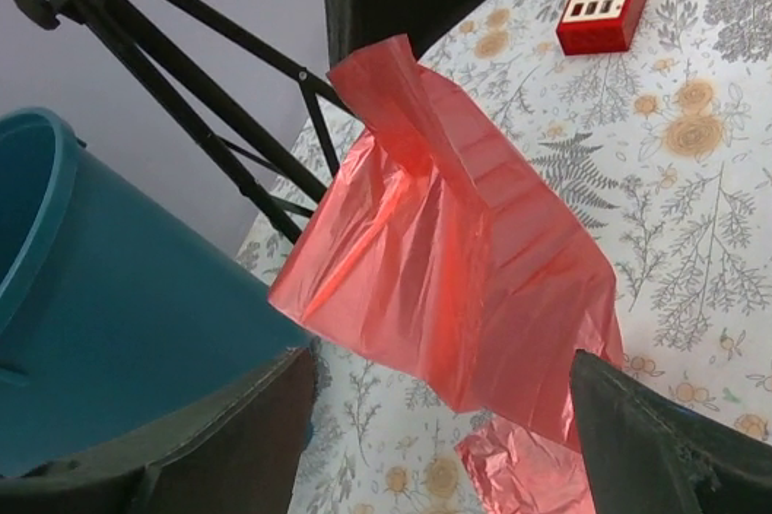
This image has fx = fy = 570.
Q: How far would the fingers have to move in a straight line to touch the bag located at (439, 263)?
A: 0.041 m
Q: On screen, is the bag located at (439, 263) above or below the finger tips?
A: above
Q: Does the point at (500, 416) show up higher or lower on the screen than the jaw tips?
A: lower
